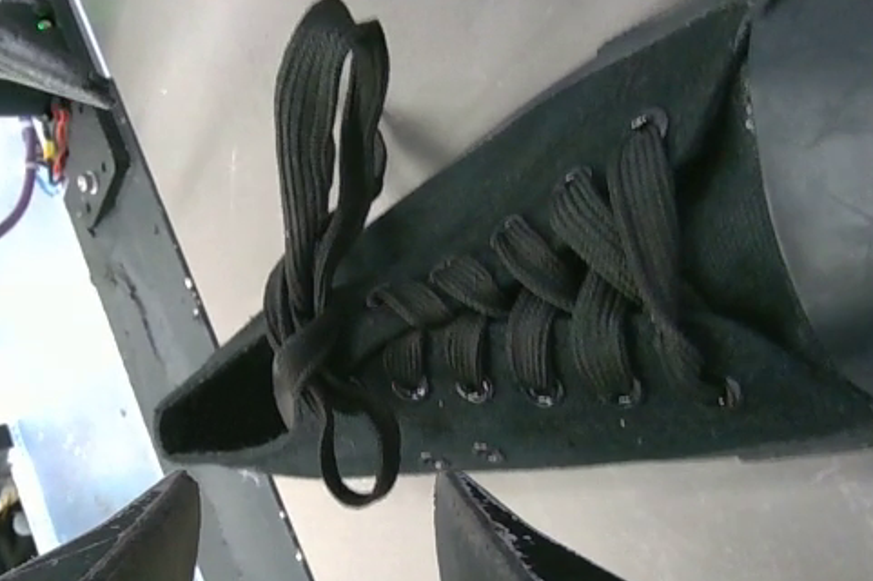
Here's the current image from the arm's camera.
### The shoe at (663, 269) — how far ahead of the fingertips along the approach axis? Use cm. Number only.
0.9

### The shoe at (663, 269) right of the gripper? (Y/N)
Y

